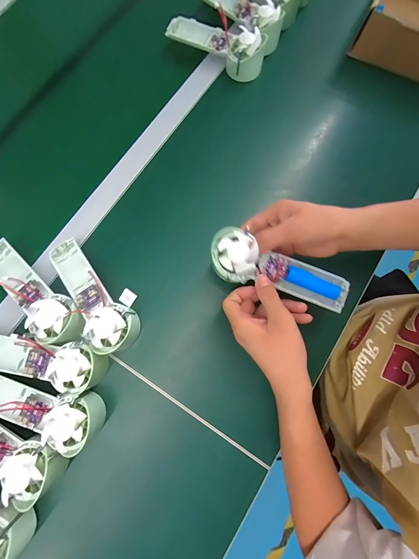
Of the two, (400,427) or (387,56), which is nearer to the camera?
(400,427)

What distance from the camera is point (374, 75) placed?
45.5 cm

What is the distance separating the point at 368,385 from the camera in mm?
320

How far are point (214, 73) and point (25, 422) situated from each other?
2.064 feet

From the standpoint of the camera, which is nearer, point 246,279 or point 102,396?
point 246,279

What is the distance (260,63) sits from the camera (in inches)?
16.88

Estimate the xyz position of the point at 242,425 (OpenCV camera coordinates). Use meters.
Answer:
(0.047, 0.204, 0.336)

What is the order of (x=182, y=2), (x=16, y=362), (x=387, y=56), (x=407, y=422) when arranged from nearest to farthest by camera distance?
(x=407, y=422) → (x=16, y=362) → (x=387, y=56) → (x=182, y=2)

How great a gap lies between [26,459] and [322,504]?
0.334m

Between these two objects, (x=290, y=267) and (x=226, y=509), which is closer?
(x=290, y=267)

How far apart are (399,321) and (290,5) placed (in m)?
0.642

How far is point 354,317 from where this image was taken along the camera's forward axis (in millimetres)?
386

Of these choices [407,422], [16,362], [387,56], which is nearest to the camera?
[407,422]

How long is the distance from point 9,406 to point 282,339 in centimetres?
32.1

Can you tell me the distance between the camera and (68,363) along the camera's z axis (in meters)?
0.288

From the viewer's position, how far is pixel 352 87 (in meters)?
0.504

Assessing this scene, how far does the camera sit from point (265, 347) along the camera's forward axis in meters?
0.268

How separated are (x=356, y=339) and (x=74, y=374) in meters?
0.382

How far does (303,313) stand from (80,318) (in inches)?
11.14

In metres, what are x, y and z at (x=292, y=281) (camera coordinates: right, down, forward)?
(0.102, 0.003, 0.295)

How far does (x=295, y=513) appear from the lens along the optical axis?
0.278 metres

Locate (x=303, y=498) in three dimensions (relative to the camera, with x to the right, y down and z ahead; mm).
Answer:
(106, 248, 273)

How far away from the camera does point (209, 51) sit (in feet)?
1.428
